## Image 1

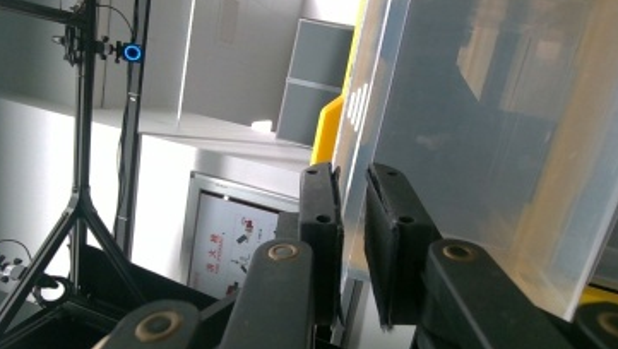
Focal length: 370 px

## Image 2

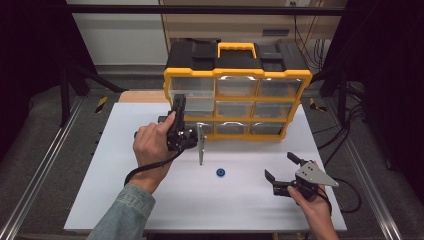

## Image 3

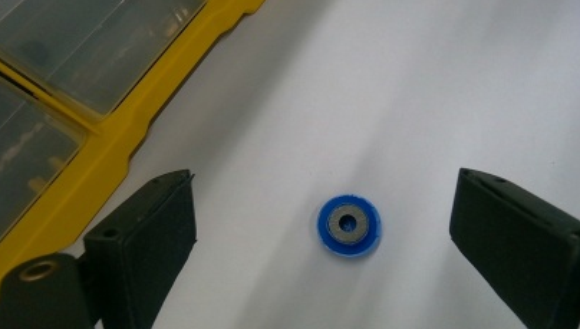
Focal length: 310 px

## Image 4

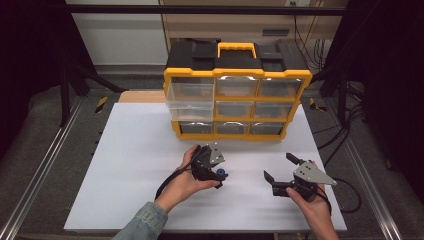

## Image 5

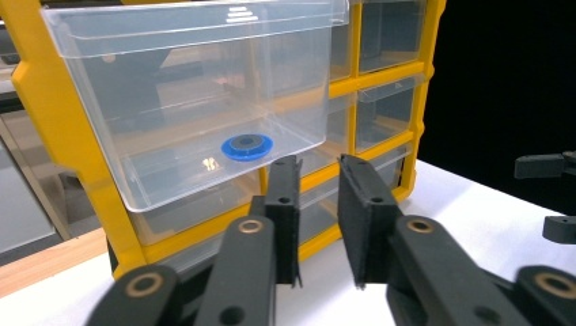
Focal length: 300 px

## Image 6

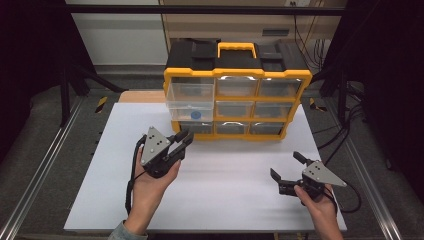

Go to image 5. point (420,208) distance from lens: 45 cm.
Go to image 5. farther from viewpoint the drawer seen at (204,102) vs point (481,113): Point (481,113).
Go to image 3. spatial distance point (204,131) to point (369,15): 13 cm.
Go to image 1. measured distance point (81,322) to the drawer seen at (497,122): 174 cm.
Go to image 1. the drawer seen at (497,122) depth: 15 cm.
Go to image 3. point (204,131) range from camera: 19 cm.
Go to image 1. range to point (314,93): 220 cm.
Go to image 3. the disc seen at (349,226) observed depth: 14 cm.
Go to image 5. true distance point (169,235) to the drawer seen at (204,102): 16 cm.
